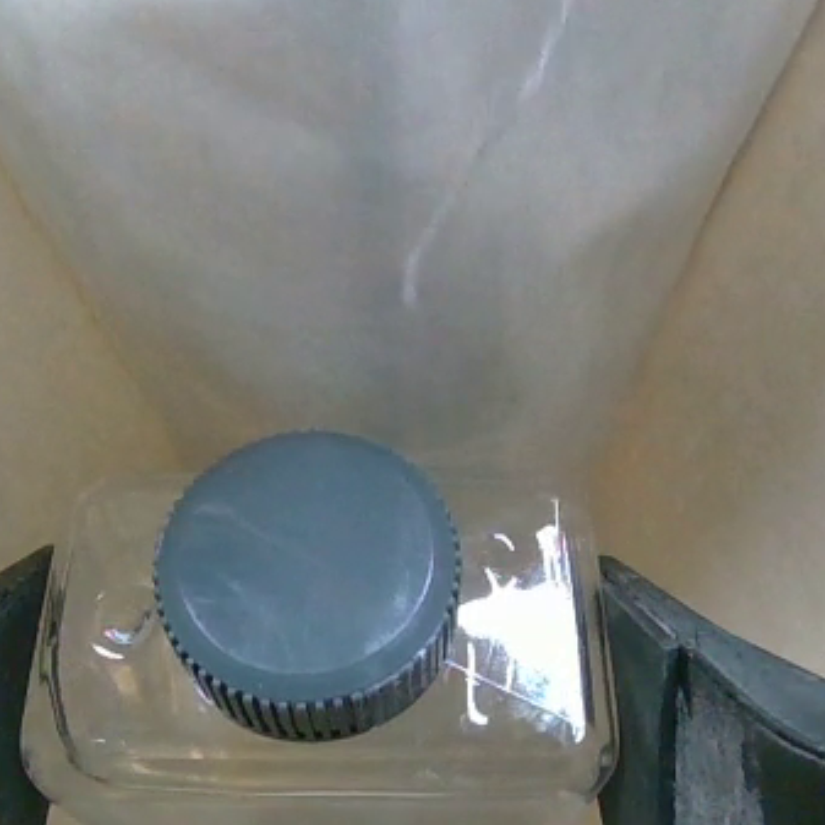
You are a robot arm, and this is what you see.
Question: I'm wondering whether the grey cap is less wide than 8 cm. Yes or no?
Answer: yes

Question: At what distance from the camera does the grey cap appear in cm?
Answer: The depth is 11.1 cm.

